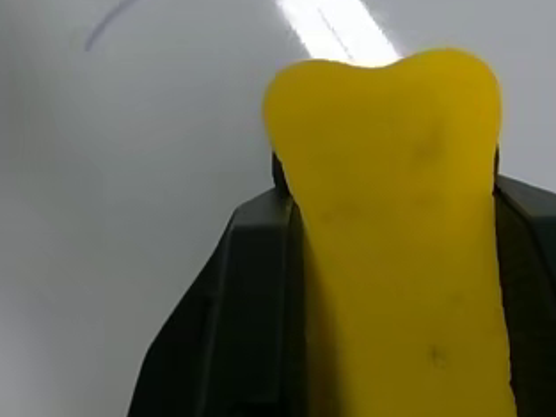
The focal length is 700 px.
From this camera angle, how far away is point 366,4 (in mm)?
145

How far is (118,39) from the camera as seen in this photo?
155 millimetres

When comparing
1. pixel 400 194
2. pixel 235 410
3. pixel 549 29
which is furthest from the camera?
pixel 549 29

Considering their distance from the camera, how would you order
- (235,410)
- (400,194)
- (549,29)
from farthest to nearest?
(549,29), (400,194), (235,410)

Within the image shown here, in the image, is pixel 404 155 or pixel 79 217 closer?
pixel 404 155

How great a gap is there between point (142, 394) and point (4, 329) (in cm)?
9.2

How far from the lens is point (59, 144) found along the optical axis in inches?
6.01

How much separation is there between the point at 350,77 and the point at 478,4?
61mm

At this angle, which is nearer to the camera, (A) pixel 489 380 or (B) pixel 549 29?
(A) pixel 489 380

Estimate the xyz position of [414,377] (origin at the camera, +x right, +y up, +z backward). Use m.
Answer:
(0.016, -0.019, -0.082)

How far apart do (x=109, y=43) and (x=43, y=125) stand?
0.075 ft

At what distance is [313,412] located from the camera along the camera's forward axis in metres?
0.084

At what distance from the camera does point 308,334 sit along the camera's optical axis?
85mm

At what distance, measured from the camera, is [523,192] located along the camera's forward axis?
90mm

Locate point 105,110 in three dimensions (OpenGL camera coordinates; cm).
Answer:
(-3.7, 2.1, -15.2)

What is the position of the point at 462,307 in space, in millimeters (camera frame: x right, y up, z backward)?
(22, -12, -84)

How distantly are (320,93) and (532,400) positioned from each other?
4.6 cm

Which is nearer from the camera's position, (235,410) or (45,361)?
(235,410)

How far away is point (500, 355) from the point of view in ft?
0.270

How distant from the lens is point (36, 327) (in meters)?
0.147

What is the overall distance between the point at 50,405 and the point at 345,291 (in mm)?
83

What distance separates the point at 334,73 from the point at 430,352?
0.128ft

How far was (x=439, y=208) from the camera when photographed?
0.289 ft
